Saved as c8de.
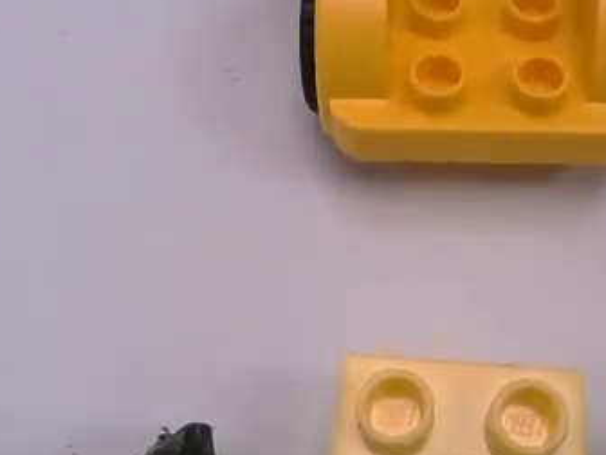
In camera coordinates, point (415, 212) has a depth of 12 centimeters.
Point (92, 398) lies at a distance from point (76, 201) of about 4 centimeters.
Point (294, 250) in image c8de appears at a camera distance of 12 centimeters.
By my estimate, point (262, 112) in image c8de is 14 centimeters from the camera.
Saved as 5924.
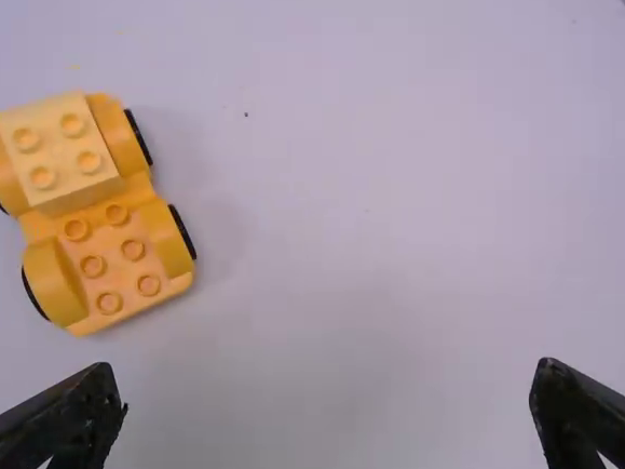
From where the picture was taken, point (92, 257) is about 17 centimeters away.
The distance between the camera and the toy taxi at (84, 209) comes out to 17 centimeters.
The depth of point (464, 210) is 24 centimeters.
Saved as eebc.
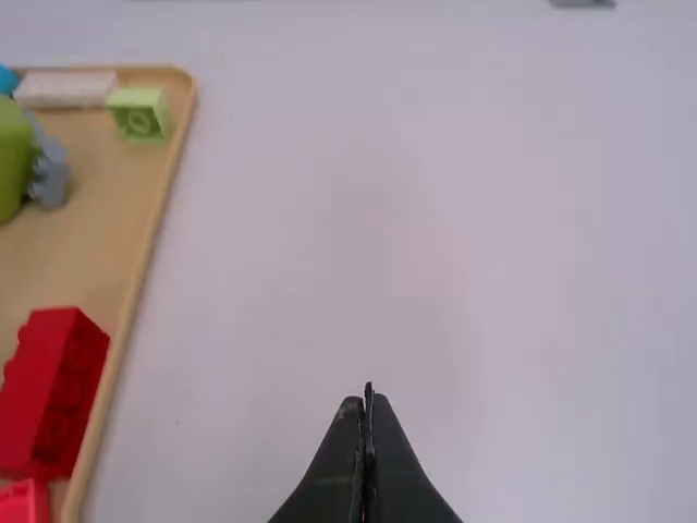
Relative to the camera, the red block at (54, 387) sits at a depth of 17 centimeters.
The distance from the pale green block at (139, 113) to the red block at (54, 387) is 18 centimeters.
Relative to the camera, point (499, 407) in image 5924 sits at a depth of 22 centimeters.
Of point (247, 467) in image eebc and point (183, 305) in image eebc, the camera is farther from point (183, 305) in image eebc.
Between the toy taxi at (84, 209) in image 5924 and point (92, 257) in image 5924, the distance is 2 centimeters.
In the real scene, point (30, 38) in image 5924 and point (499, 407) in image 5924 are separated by 30 centimeters, point to point.
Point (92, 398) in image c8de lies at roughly 12 centimeters from the camera.
